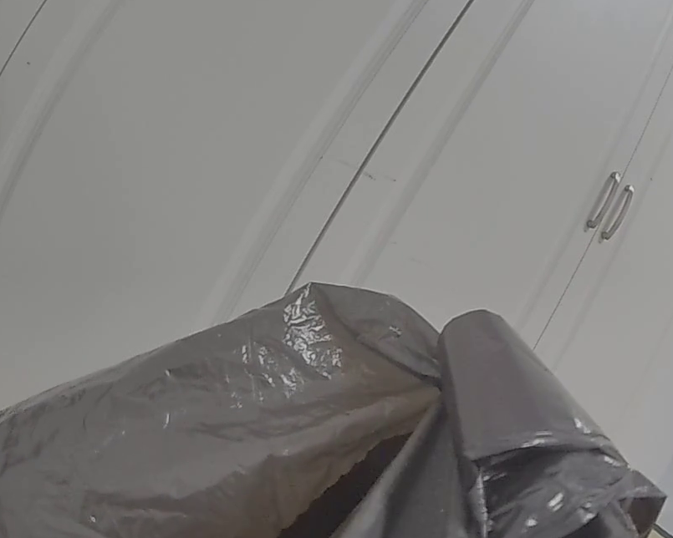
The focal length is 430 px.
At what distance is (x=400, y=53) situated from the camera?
475 mm

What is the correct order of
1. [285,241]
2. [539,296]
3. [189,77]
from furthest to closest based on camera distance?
[539,296]
[285,241]
[189,77]

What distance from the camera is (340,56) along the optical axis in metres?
0.463

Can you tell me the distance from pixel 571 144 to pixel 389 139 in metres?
0.293

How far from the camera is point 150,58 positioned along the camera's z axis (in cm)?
42.8

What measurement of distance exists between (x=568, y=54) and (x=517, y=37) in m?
0.098

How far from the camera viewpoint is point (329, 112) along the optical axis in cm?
48.3

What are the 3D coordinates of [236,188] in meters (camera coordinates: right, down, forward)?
(-0.113, -0.085, 0.489)

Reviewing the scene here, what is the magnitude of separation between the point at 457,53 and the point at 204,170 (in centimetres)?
33.4

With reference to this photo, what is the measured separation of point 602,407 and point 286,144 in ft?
2.482

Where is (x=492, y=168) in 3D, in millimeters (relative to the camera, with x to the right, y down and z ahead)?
(206, -133, 546)

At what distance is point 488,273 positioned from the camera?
1.954ft

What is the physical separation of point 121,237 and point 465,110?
0.433 m

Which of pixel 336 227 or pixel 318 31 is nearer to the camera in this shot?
pixel 318 31

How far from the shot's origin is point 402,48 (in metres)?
0.473

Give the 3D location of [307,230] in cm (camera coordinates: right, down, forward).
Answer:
(-3.5, -4.4, 52.0)

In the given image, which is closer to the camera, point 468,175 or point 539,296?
point 468,175

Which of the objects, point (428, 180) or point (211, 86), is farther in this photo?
point (428, 180)

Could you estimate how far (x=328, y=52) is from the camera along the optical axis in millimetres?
460

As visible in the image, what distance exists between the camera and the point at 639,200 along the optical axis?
0.627m

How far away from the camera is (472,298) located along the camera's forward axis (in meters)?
0.600

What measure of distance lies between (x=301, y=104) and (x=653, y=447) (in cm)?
234.4

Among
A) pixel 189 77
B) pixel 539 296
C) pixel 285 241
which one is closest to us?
pixel 189 77
